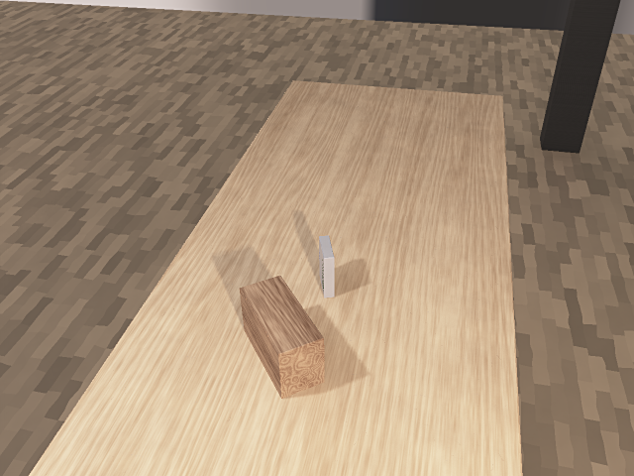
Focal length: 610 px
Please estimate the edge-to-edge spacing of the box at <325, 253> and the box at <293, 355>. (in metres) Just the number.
0.071
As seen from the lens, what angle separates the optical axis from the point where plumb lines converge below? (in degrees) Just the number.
54
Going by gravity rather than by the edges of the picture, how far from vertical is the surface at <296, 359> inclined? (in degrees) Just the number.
0
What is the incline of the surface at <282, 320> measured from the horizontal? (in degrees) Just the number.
0
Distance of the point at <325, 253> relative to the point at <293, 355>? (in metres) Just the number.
0.191
